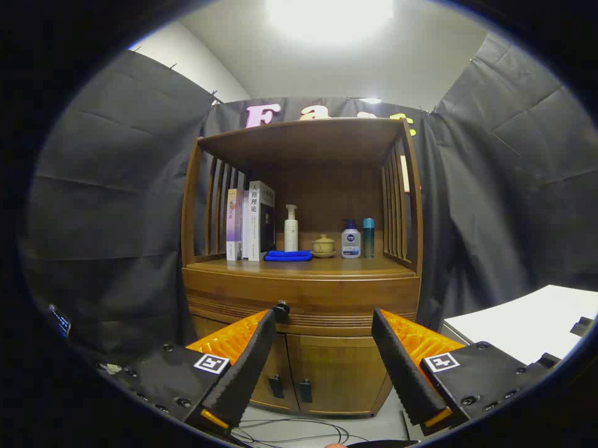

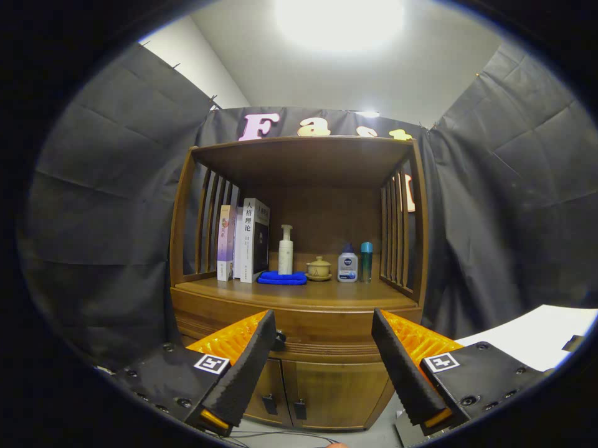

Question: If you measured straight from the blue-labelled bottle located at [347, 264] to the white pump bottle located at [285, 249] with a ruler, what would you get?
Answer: Around 20.0cm, point to point.

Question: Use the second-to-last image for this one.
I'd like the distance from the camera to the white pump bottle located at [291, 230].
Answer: 66.7cm from the camera.

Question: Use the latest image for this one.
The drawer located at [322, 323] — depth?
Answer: The drawer located at [322, 323] sits about 33.6cm away.

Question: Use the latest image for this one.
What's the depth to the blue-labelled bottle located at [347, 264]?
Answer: It's roughly 60.1cm from the lens.

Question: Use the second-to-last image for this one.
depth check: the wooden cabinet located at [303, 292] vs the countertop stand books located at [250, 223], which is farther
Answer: The countertop stand books is deeper.

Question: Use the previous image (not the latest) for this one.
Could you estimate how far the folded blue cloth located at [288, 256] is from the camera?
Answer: Estimated at 60.1cm.

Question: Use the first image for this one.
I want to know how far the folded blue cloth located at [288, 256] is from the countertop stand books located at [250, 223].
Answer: Just about 16.3cm.

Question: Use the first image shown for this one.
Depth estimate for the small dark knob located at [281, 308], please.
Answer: It's 36.7cm away.

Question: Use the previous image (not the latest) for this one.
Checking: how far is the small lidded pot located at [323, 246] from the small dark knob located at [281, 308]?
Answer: About 32.6cm, straight-line.

